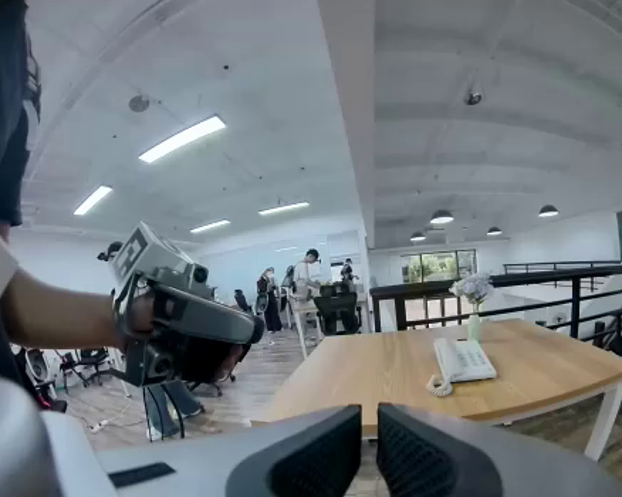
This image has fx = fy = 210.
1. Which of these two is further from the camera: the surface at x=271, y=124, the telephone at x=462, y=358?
surface at x=271, y=124
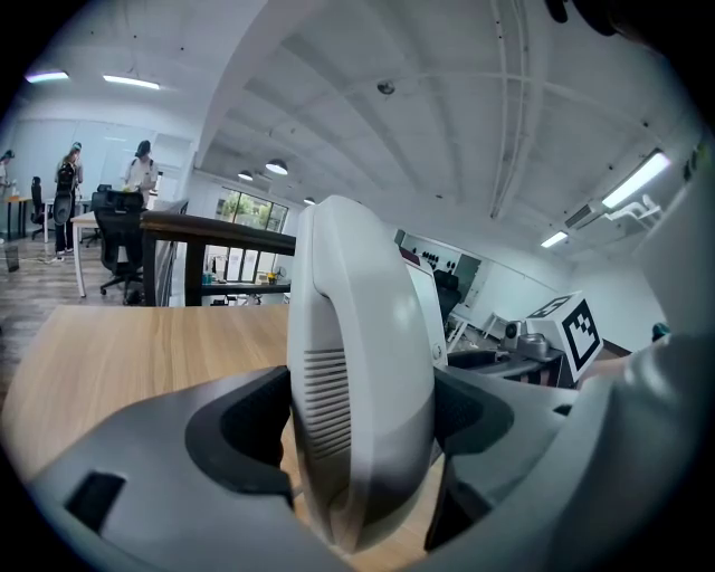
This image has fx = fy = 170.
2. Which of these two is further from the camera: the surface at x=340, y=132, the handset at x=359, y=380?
surface at x=340, y=132
